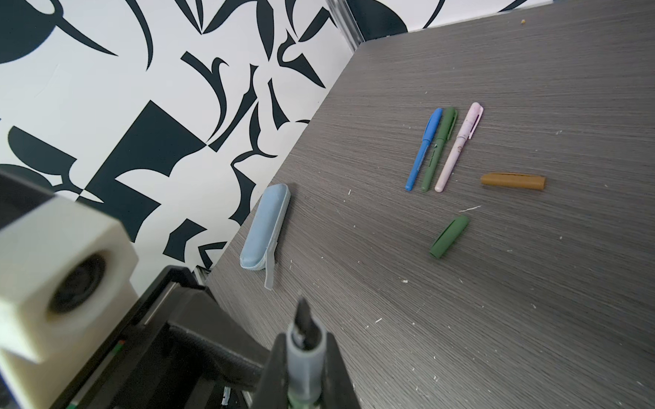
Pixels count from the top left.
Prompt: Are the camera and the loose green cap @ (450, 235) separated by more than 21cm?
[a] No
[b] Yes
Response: [b] Yes

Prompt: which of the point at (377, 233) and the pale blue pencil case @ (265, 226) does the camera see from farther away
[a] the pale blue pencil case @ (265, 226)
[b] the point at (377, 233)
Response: [a] the pale blue pencil case @ (265, 226)

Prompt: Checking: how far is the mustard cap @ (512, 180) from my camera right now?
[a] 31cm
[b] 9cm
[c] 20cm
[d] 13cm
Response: [a] 31cm

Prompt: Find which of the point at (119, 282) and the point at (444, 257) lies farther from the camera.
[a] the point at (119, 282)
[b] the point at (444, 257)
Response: [b] the point at (444, 257)

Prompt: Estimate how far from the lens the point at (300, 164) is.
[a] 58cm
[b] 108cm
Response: [a] 58cm

